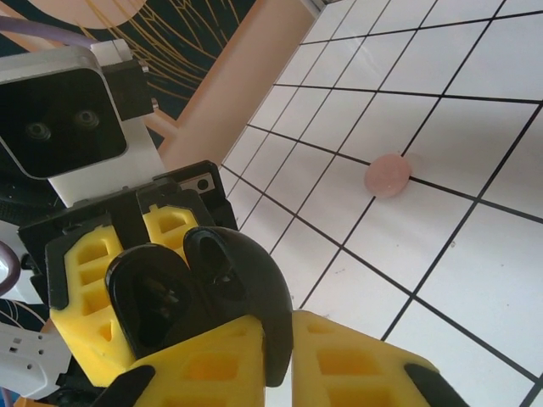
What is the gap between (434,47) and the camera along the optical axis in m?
0.41

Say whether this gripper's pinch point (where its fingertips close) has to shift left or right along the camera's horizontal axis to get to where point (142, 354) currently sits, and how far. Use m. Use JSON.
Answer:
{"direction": "left", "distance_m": 0.039}

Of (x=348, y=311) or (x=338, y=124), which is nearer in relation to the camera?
(x=348, y=311)

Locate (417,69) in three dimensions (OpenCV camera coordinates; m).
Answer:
(0.183, -0.172, 0.414)

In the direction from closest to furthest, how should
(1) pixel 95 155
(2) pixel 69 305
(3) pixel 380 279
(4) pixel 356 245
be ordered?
1. (2) pixel 69 305
2. (1) pixel 95 155
3. (3) pixel 380 279
4. (4) pixel 356 245

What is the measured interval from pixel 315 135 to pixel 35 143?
42.4 cm

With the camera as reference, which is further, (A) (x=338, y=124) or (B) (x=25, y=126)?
(A) (x=338, y=124)

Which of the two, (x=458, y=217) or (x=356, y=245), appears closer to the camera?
(x=458, y=217)

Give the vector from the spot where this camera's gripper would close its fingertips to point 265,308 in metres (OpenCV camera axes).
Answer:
(-0.003, -0.009, -0.009)

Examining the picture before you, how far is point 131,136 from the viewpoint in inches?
6.47

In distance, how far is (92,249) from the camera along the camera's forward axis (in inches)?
5.06

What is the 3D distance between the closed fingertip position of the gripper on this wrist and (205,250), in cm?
3.1

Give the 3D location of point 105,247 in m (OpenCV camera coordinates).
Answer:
(-0.064, 0.016, 0.130)

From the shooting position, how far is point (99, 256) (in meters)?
0.13

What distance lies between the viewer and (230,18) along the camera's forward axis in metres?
0.68

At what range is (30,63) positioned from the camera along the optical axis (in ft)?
0.39

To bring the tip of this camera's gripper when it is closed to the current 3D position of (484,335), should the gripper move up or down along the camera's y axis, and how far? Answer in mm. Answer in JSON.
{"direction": "down", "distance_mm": 59}

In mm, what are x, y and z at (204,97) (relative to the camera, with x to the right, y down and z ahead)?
(-141, -234, 713)

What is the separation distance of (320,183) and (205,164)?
28.7cm

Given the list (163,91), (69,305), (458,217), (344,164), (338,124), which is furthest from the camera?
(163,91)

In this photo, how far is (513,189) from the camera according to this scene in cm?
27.1

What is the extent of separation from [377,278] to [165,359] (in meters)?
0.29

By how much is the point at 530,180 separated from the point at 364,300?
6.78 inches

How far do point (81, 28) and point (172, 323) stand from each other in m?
0.67

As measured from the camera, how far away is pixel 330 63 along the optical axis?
22.61 inches

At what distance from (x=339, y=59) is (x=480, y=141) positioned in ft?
1.04

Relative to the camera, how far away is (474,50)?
363mm
